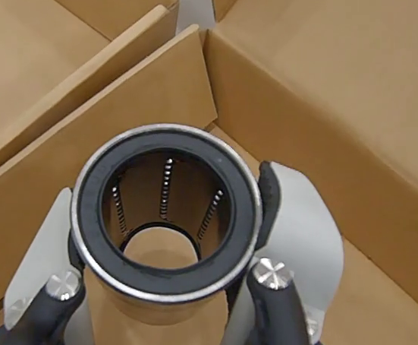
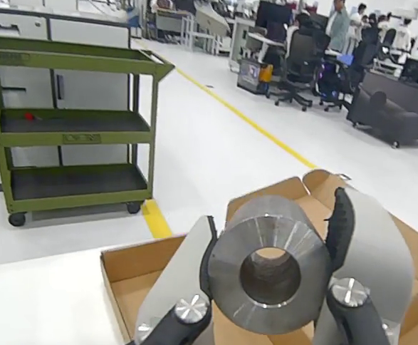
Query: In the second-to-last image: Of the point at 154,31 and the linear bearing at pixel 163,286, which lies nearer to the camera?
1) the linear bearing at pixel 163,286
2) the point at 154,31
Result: 1) the linear bearing at pixel 163,286
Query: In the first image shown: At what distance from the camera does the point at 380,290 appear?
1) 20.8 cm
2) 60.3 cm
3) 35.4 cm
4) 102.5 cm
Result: 1) 20.8 cm
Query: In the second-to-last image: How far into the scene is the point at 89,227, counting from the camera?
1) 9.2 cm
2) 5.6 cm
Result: 1) 9.2 cm
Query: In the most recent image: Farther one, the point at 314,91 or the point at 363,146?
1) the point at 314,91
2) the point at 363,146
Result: 1) the point at 314,91
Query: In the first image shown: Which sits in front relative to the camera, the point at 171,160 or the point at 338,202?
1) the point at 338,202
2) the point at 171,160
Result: 2) the point at 171,160
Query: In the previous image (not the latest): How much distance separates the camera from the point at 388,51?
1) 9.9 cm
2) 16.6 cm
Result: 2) 16.6 cm
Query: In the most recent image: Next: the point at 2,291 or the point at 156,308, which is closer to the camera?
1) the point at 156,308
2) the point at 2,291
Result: 1) the point at 156,308
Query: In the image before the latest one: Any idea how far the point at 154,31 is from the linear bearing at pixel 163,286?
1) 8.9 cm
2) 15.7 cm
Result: 2) 15.7 cm
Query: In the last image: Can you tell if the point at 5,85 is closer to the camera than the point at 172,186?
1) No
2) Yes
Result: 2) Yes
